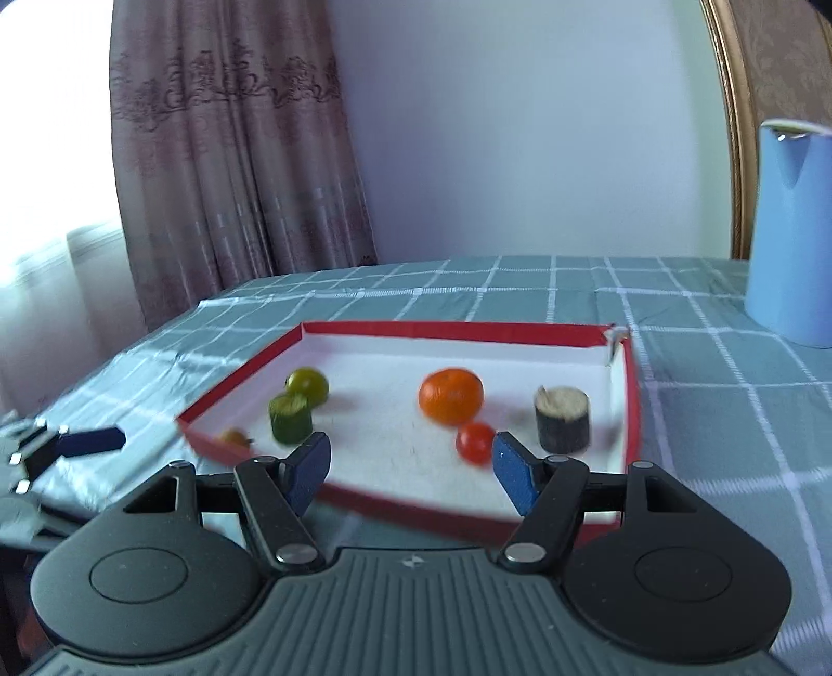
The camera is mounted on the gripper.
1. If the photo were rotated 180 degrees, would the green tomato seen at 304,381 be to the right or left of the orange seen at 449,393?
right
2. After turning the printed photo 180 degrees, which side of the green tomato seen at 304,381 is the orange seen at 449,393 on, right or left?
left
